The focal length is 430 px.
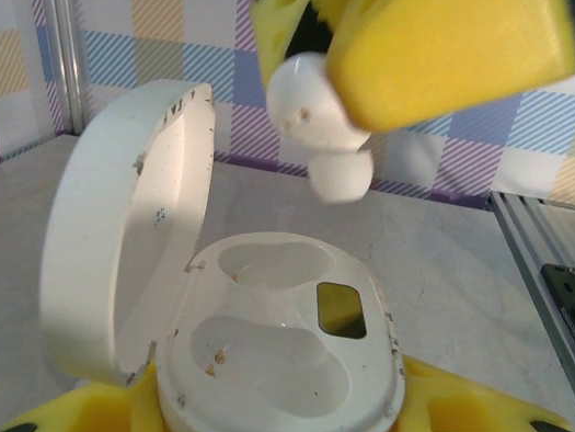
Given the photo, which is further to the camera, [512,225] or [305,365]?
[512,225]

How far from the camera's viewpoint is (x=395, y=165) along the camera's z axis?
0.711 metres

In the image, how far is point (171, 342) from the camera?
6.5cm

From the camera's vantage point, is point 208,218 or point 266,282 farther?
point 208,218

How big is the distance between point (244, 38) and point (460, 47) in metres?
0.661

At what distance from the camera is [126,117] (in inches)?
2.49

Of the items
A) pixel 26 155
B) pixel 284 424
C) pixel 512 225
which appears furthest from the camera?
pixel 26 155

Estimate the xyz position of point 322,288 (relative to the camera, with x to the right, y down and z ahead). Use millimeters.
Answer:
(7, 14, 81)

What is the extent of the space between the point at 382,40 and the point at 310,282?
0.044 m

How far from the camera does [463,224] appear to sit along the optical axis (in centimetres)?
58.8

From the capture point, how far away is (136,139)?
61 millimetres

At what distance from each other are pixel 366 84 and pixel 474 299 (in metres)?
0.430

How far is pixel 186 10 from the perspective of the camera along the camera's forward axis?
66.7 centimetres

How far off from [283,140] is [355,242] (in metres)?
0.282

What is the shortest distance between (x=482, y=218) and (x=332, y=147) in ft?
1.971

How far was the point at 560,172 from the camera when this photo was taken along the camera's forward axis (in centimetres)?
66.5

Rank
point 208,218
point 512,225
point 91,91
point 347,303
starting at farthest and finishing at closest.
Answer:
point 91,91, point 512,225, point 208,218, point 347,303

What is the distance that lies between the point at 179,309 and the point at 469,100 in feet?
0.192

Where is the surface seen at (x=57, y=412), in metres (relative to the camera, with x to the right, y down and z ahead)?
(-0.034, 0.029, 0.062)

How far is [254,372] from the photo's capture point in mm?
65

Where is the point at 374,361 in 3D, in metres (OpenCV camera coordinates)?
(0.014, 0.023, 0.068)

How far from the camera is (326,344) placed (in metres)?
0.069
